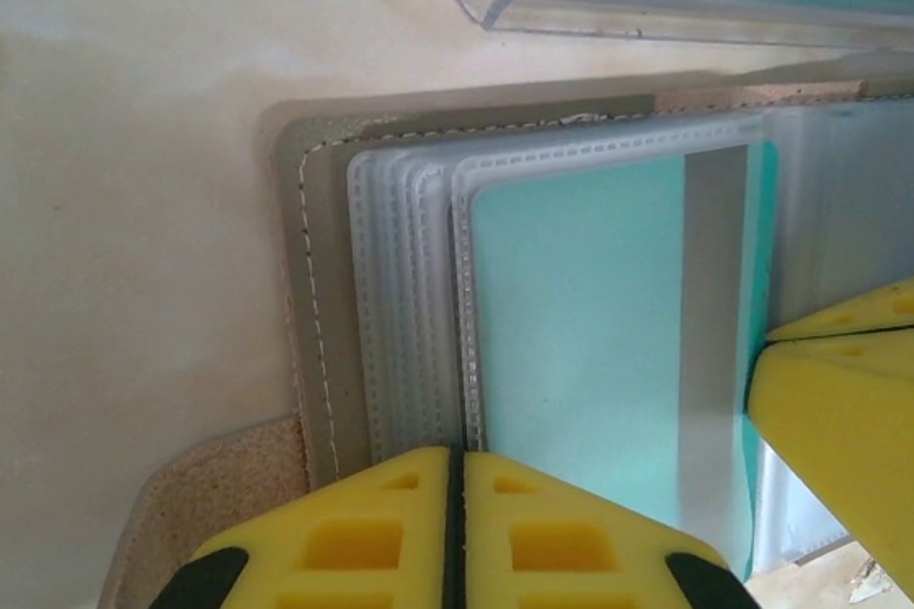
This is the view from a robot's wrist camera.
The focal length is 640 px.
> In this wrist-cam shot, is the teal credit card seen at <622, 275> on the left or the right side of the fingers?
Right, no doubt.
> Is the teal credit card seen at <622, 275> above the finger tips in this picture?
Yes.
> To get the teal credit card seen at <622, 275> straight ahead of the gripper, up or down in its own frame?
The gripper should go up.
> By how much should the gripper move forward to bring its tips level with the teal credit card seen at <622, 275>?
1.5 centimetres more.
